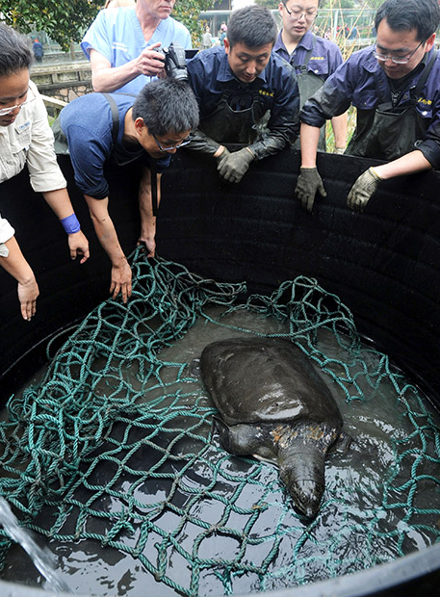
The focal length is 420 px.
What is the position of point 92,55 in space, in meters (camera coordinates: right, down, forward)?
(-0.73, -1.39, 2.42)

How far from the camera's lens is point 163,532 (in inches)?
61.6

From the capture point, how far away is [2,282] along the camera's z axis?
2082 mm

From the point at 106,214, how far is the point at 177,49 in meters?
0.93

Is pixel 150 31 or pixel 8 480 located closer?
pixel 8 480

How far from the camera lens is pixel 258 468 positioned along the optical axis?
5.99ft

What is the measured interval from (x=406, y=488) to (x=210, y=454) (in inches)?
33.3

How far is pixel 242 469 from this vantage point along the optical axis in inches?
72.4

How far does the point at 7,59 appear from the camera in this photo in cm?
132

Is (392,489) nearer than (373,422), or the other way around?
(392,489)

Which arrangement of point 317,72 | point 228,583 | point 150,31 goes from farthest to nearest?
point 317,72 > point 150,31 > point 228,583

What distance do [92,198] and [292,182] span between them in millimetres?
1257

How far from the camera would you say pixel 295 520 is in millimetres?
1630

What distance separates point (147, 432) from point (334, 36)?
5.50 meters

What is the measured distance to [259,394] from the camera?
6.41 feet

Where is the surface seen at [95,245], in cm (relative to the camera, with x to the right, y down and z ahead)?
(-74, -32, 253)

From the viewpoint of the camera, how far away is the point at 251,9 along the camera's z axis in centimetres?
217

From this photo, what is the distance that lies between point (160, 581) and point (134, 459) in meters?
0.53

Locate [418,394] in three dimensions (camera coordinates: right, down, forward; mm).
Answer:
(1065, 515, 2227)

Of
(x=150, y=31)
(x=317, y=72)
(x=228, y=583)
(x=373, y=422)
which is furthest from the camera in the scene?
(x=317, y=72)

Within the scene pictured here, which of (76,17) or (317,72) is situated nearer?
(317,72)

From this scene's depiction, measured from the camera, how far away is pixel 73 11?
5.99 meters

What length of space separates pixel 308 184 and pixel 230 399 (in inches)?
53.4
